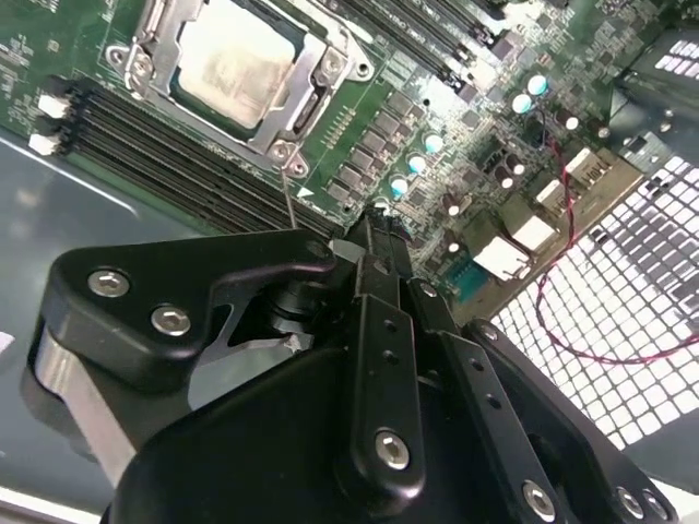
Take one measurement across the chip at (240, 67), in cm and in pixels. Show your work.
Actual span ≈ 4.3 cm
Endpoints: (185, 30), (274, 90)
Span in pixels = √((274 - 185)² + (90 - 30)²) = 107 px
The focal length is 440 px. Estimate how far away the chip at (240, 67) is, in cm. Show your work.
Depth = focal length × actual span / span in pixels = 440 × 4.3 / 107 = 17.7 cm
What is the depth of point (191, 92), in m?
0.190
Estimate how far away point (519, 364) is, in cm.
10.6
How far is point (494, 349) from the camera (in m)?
0.109
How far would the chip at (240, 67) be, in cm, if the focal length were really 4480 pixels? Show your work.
Depth = focal length × actual span / span in pixels = 4480 × 4.3 / 107 = 180.0 cm
